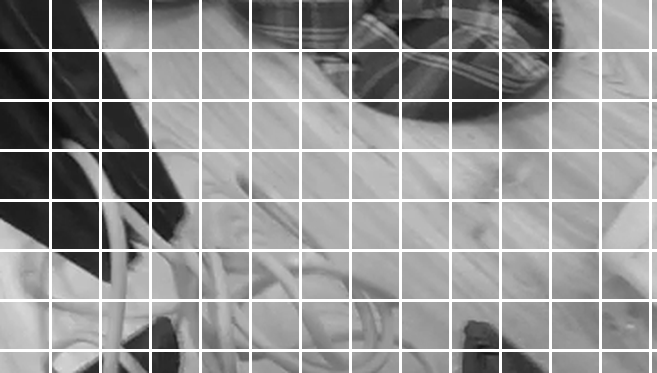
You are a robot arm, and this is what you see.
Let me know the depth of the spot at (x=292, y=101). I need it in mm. 443 mm
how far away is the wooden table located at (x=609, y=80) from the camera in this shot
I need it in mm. 417 mm
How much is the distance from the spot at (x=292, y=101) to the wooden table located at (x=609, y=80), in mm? 172 mm
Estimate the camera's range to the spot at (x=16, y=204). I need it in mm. 109 mm
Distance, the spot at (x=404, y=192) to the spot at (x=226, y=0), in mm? 168 mm
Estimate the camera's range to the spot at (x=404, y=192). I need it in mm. 391 mm
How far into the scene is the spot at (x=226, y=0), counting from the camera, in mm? 470 mm
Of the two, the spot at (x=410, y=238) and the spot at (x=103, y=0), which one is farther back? The spot at (x=103, y=0)
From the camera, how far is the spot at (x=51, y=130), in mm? 103 mm
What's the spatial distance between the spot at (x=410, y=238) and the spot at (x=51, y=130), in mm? 283 mm
